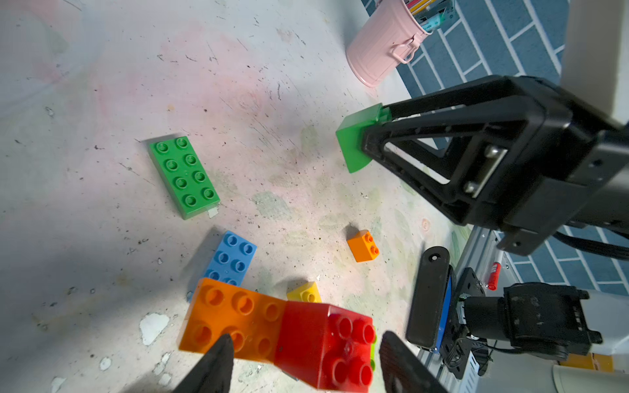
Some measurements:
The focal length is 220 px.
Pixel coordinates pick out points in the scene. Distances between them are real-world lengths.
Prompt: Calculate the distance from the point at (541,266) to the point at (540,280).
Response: Around 41 millimetres.

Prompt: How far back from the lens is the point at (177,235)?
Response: Around 194 millimetres.

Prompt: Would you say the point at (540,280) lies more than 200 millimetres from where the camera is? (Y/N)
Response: Y.

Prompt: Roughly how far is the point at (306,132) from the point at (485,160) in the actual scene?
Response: Around 233 millimetres.

